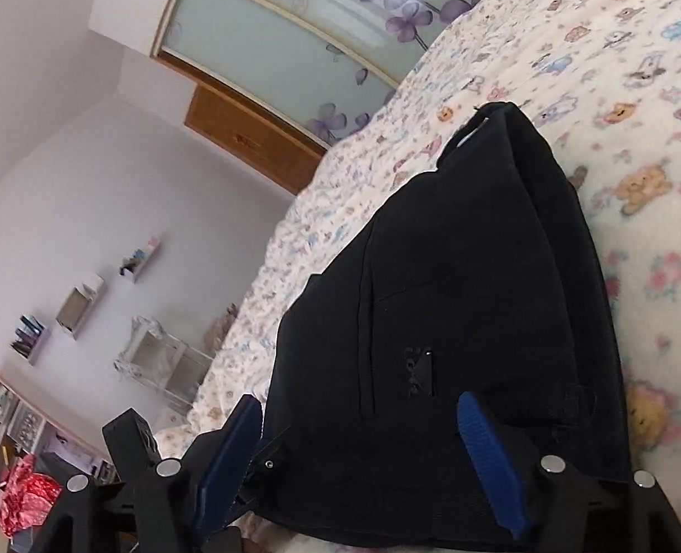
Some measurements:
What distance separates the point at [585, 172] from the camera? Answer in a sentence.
In camera coordinates, the point at [585, 172] has a depth of 146 mm.

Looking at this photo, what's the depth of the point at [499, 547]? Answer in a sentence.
From where the picture was taken, the point at [499, 547] is about 76 mm away.

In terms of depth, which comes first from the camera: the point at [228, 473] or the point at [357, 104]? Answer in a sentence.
From the camera's viewpoint, the closer of the point at [228, 473] and the point at [357, 104] is the point at [228, 473].

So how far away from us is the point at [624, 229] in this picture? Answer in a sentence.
The distance between the lens and the point at [624, 229] is 107 mm.

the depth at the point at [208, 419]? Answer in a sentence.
The photo places the point at [208, 419] at a depth of 632 mm.

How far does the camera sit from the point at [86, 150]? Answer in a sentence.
The camera's distance to the point at [86, 150] comes out to 2549 mm.

